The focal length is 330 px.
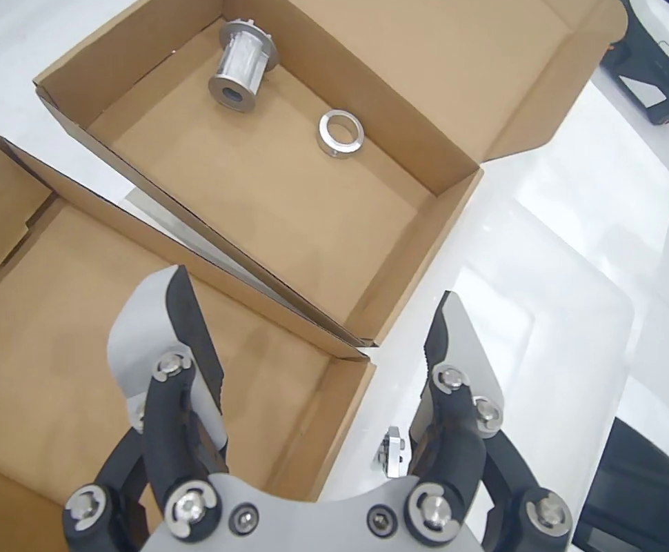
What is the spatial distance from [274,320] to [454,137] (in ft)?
0.789

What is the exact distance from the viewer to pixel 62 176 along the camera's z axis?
20.1cm

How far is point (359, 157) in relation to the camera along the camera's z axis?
1.192ft

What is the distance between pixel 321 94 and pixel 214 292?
237 mm

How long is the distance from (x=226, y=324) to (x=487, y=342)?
0.925 ft

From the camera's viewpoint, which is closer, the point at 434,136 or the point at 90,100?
the point at 90,100

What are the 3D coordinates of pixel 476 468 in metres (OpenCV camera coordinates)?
(0.032, 0.043, 0.073)

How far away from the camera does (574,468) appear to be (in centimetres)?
38.9

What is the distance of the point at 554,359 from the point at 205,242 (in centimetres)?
41.7

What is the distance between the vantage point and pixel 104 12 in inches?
12.53

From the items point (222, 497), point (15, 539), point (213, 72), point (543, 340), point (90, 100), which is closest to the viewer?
point (222, 497)

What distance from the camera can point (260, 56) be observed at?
30.4 cm

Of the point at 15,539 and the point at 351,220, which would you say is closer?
the point at 15,539

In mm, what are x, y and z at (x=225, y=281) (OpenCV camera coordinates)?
(-84, 4, 247)

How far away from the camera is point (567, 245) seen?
0.453 m

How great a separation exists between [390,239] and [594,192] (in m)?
0.345

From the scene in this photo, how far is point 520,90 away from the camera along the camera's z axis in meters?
0.349

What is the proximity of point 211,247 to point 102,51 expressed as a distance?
17.5cm

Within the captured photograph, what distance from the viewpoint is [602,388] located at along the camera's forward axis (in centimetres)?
42.7

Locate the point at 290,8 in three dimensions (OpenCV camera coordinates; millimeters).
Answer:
(-39, -239, 293)

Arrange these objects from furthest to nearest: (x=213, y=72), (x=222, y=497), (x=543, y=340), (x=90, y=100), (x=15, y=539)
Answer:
(x=543, y=340)
(x=213, y=72)
(x=90, y=100)
(x=15, y=539)
(x=222, y=497)

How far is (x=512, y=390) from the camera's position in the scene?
1.240ft

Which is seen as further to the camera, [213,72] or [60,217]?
[213,72]
